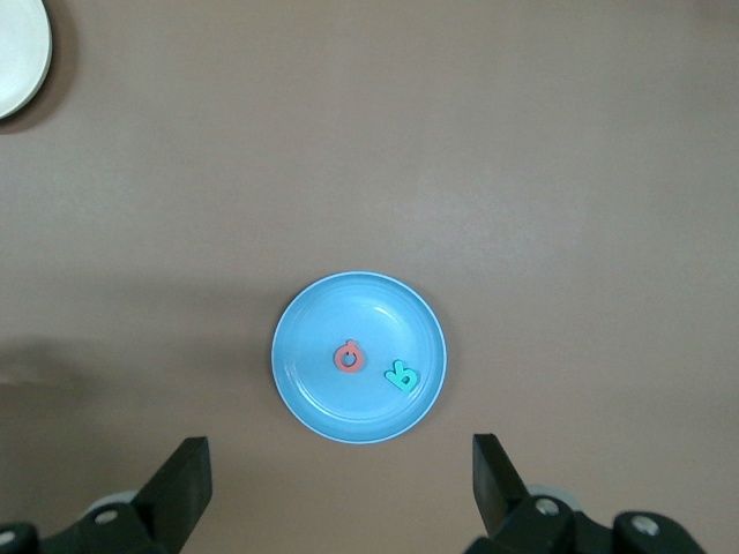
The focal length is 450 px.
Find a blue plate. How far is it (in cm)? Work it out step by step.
Position in the image: (358, 346)
Opposite edges: (273, 357), (446, 357)
Apparent span = 446 - 273 = 173 px
Physical span ~ 19.6 cm
Depth = focal length * physical span / apparent span = 450 * 19.6 / 173 = 51.0 cm
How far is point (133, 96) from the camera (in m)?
0.515
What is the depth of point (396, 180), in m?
0.516
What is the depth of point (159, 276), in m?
0.525
